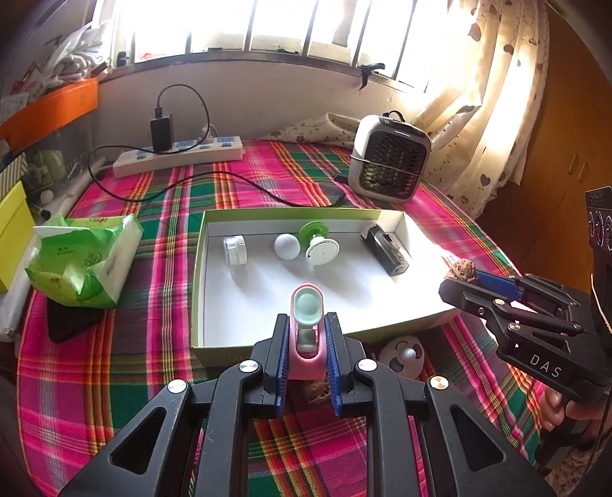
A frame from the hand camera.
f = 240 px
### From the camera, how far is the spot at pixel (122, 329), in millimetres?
About 151 mm.

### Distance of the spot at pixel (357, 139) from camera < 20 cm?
Nope

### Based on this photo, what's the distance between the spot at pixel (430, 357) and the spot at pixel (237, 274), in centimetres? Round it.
20 cm or so.

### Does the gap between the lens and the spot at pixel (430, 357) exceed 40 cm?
Nope

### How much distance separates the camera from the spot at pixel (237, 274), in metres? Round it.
Somewhere near 0.21 m.

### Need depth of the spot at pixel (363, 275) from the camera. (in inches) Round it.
The spot at pixel (363, 275) sits about 9 in away.

